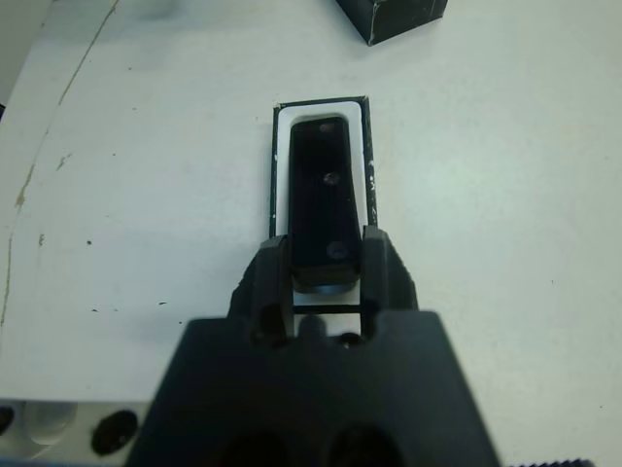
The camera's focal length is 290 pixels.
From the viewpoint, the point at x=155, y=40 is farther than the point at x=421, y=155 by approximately 0.035 m.
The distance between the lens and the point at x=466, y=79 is 0.166 m.
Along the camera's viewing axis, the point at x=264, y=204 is 0.156 m out.
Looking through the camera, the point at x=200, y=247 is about 0.152 m away.
